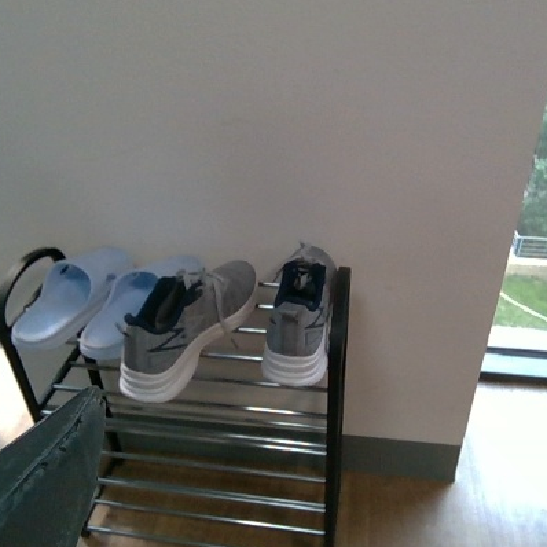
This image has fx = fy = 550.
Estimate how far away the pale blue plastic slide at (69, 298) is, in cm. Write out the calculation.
True size: about 8.0 cm
Endpoints: (44, 279), (93, 316)
Apparent size = sqrt((93 - 44)^2 + (316 - 279)^2) = 61 px
Distance = focal length * true size / apparent size = 550 * 8.0 / 61 = 72.1 cm
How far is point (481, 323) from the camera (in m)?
0.772
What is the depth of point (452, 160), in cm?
62.6
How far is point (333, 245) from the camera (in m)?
0.712
